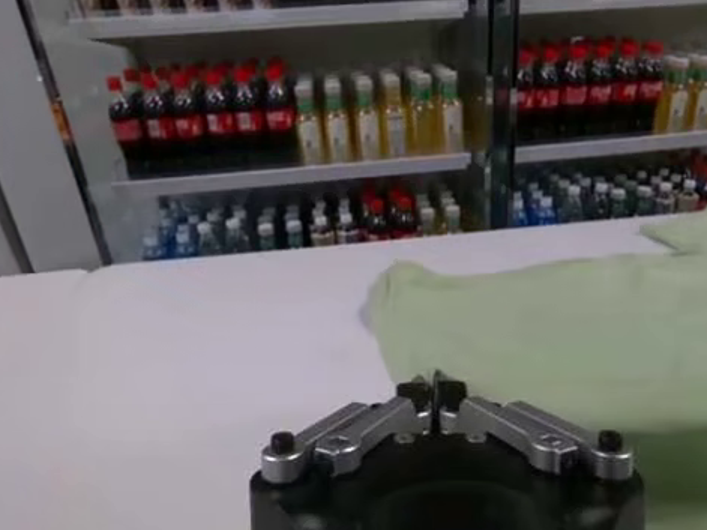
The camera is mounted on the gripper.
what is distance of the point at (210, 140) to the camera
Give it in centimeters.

125 cm

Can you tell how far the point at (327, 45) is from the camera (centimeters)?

145 cm

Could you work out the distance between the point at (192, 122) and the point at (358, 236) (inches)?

19 in

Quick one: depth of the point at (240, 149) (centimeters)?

127 cm

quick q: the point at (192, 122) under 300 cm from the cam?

yes

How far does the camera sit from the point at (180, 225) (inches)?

55 in

